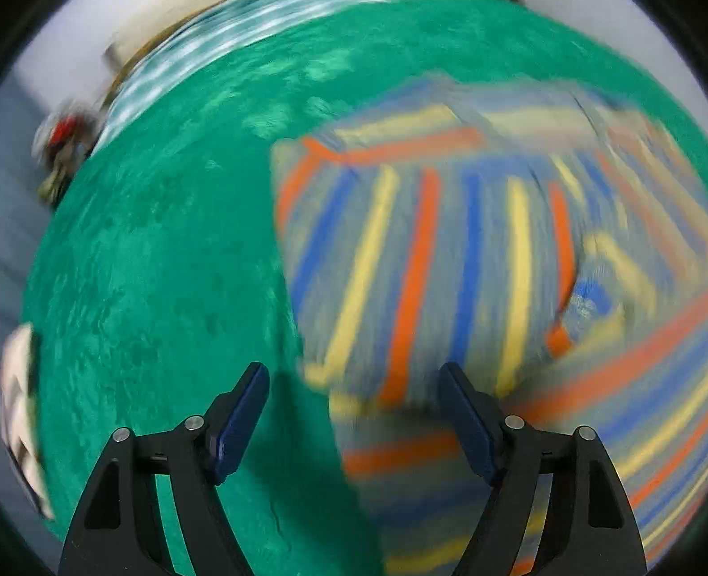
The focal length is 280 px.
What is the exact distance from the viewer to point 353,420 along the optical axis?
0.361 ft

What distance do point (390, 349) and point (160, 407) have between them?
156 mm

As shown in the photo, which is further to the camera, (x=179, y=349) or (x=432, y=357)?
(x=179, y=349)

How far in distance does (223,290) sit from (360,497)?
13.9cm

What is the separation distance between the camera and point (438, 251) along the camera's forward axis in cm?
13.2

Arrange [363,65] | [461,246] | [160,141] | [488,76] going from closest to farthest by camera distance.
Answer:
1. [461,246]
2. [488,76]
3. [363,65]
4. [160,141]

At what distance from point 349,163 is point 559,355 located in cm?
16.4

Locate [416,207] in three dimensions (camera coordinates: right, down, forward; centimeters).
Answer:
(3.5, -4.4, 14.5)

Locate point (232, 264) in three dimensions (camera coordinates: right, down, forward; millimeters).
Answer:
(-77, -15, 165)

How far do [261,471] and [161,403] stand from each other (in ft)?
0.289

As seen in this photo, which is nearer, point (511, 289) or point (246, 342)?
point (511, 289)

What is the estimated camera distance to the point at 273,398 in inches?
4.94

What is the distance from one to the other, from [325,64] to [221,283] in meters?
0.309

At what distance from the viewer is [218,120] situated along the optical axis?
274 millimetres

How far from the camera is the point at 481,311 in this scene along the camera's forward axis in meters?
0.116

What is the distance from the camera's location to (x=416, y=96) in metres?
0.176

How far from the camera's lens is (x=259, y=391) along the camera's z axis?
4.00 inches

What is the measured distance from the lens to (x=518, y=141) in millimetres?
147

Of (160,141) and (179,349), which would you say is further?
(160,141)

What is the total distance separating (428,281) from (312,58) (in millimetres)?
381

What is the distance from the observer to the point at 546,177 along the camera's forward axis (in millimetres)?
133

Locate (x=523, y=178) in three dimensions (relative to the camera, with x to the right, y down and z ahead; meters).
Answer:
(0.103, -0.067, 0.137)

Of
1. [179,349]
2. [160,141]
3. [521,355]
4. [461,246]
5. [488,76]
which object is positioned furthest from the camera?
[160,141]
